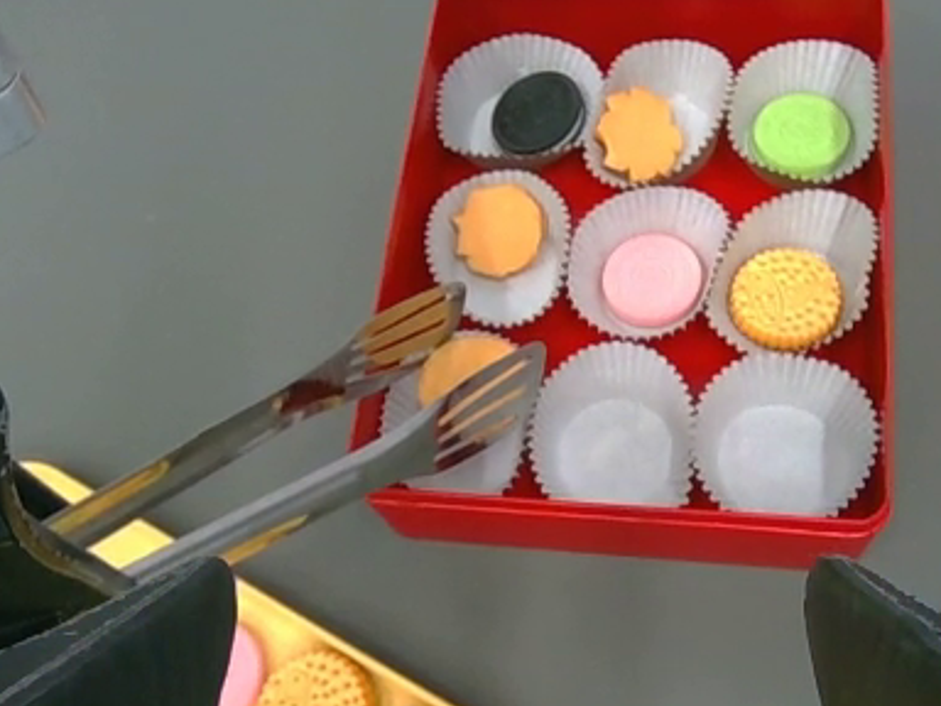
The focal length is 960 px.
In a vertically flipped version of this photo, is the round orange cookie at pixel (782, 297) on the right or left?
Right.

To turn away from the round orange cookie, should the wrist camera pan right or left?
Left.

